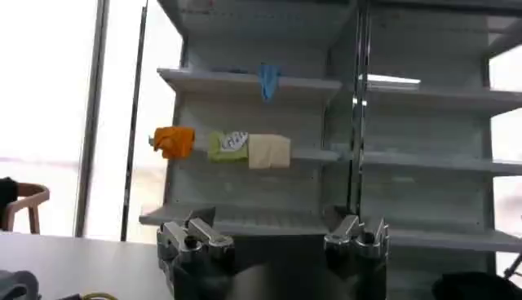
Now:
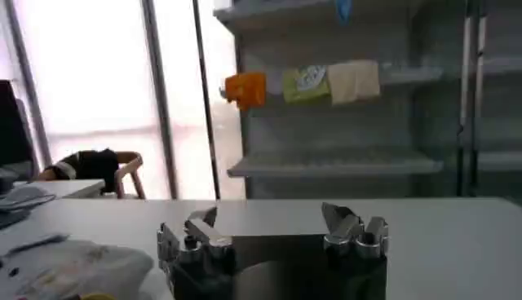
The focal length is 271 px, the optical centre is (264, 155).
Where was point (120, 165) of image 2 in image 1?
[18, 198]
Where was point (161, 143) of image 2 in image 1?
[78, 181]
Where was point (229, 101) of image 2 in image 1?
[155, 149]
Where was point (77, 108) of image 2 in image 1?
out of view
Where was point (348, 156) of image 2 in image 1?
[260, 217]
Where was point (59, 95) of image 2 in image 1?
out of view
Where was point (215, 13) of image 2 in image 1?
[159, 70]
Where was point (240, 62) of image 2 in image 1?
[178, 117]
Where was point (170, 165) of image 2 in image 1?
[83, 205]
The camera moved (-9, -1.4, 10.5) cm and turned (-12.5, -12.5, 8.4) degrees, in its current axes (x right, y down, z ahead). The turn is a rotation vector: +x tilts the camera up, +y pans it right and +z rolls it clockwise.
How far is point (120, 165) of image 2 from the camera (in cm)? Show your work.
Same point in image 1: (18, 198)
Lens distortion: small
Without the rotation = (18, 198) rotated by (12.5, 12.5, -8.4) degrees = (116, 162)
Shift in x = 116 - 120 = -4 px, too small to triangulate
Depth ≈ 195.8 cm
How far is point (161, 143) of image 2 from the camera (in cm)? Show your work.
Same point in image 1: (78, 181)
Lens distortion: small
Without the rotation = (78, 181) rotated by (12.5, 12.5, -8.4) degrees = (156, 142)
Shift in x = 156 - 161 = -5 px, too small to triangulate
Depth ≈ 201.8 cm
